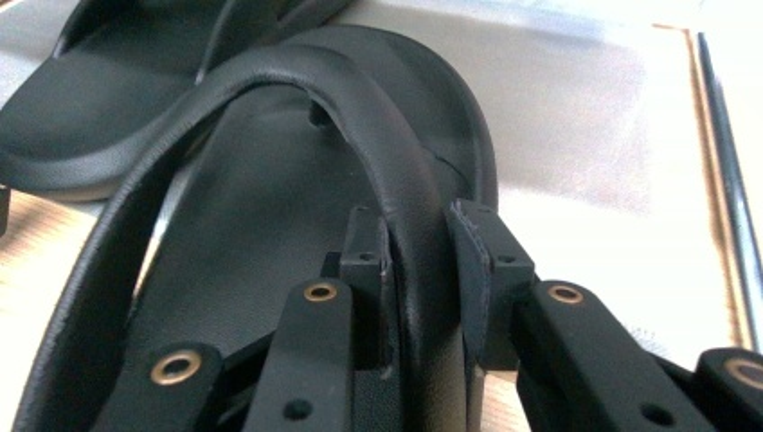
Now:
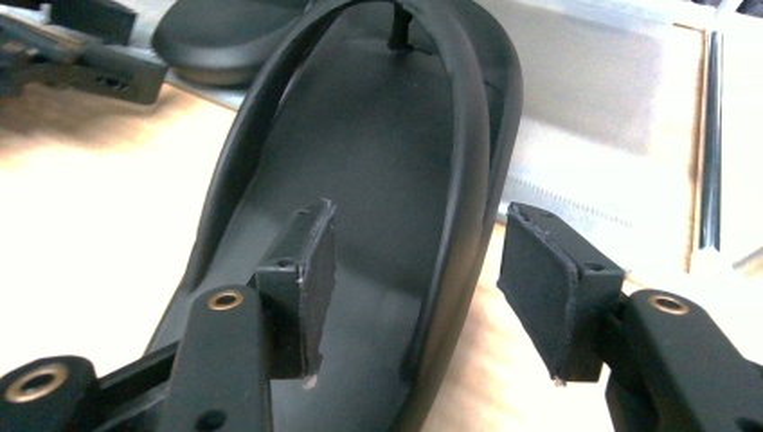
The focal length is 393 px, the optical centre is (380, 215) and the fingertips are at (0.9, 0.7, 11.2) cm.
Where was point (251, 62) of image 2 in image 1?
[122, 169]
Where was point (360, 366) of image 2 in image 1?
out of view
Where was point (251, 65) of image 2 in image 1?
[121, 174]
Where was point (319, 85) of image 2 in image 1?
[224, 185]
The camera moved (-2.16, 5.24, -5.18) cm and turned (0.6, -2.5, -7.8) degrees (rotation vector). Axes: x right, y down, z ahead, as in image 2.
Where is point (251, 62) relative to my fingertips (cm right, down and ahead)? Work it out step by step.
Match in image 1: (122, 169)
Lens distortion: small
Corrected for the turn = (122, 169) rotated by (-0.6, 2.5, 7.8) degrees = (154, 142)
Parallax in x = 154 - 251 = -97 px
Pixels from centre = 154 - 380 = -226 px
Depth = (focal length * move right - pixels from centre * move ahead) / parallax = (393 * (-2.16) - (-226) * (-5.18)) / (-97) = (-848.88 - 1170.68) / (-97) = -2019.56 / (-97) = 20.8 cm
Right of the camera = (x - centre x) * depth / focal length = (251 - 380) * 20.8 / 393 = -6.8 cm
Down from the camera = (y - centre y) * depth / focal length = (62 - 215) * 20.8 / 393 = -8.1 cm
Offset = (right, down, depth) - fingertips = (-6.8, -8.1, 20.8) - (0.9, 0.7, 11.2) = (-7.7, -8.8, 9.6) cm
Between the fingers? no
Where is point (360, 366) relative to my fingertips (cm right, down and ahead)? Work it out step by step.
Match in image 1: out of view, so can't triangulate
Depth ≈ 12.1 cm
Right of the camera = (x - centre x) * depth / focal length = (360 - 380) * 12.1 / 393 = -0.6 cm
Down from the camera = (y - centre y) * depth / focal length = (366 - 215) * 12.1 / 393 = 4.6 cm
Offset = (right, down, depth) - fingertips = (-0.6, 4.6, 12.1) - (0.9, 0.7, 11.2) = (-1.5, 3.9, 0.9) cm
Between the fingers? no
